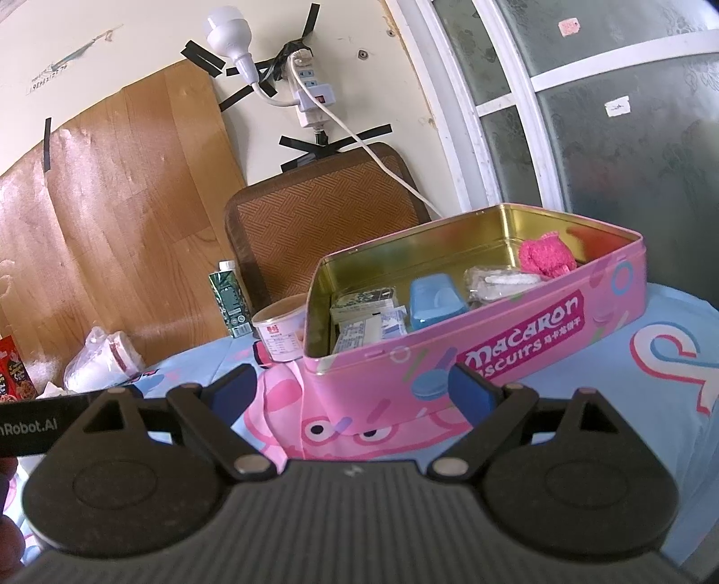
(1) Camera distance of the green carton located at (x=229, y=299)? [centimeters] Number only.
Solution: 55.0
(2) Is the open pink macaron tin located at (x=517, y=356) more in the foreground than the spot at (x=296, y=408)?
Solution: Yes
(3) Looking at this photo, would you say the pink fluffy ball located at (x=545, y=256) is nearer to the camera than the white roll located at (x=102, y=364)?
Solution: Yes
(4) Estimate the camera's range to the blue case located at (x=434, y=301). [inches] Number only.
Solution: 11.5
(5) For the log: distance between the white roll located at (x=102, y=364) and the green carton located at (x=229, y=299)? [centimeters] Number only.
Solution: 27.4
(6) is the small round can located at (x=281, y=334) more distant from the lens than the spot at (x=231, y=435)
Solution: Yes
